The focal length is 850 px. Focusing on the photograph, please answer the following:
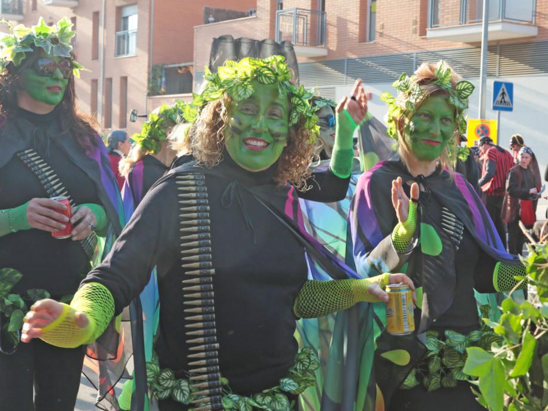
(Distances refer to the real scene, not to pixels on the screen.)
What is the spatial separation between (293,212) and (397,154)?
1.10m

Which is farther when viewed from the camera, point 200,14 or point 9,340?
point 200,14

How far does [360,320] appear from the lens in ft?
12.0

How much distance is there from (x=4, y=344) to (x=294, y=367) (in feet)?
5.02

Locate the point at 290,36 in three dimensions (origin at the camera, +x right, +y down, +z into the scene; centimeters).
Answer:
(55, -569, 2876)

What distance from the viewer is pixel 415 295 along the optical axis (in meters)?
3.66

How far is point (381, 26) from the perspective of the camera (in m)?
26.0

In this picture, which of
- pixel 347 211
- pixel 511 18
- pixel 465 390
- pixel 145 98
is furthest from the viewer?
pixel 145 98

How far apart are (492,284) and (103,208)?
6.56 ft

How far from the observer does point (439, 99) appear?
4.01m

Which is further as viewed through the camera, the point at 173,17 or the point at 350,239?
the point at 173,17

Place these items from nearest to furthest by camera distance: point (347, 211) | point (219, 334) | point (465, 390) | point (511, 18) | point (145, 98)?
1. point (219, 334)
2. point (465, 390)
3. point (347, 211)
4. point (511, 18)
5. point (145, 98)

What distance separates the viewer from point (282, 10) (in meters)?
28.7

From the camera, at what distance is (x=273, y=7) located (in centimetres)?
3052

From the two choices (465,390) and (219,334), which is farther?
(465,390)

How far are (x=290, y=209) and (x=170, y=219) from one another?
20.1 inches

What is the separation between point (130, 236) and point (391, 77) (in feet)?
77.8

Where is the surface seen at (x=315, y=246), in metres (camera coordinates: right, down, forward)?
(0.16, 0.16, 3.26)

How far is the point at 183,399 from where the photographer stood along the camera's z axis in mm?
2938

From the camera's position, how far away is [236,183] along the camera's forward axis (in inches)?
122

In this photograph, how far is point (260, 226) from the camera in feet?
10.1

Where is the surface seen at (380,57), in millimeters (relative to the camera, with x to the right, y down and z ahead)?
(3256, -4553, 26166)

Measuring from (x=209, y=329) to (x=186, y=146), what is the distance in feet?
2.64
